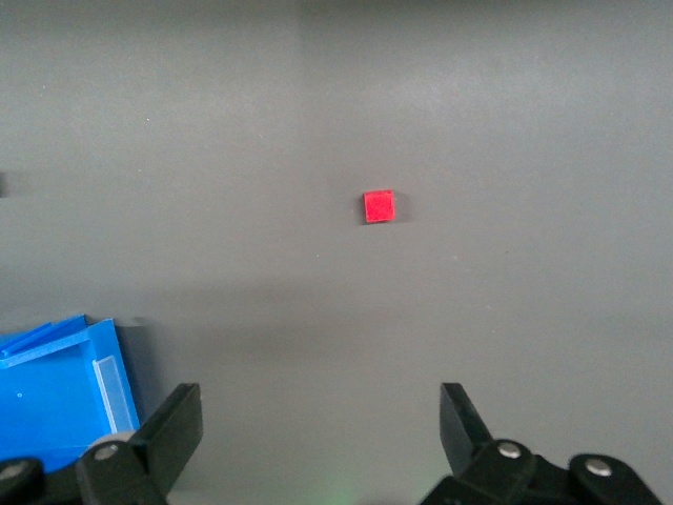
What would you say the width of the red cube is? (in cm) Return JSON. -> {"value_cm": 3.6}
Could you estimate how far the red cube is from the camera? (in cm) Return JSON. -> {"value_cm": 52.6}
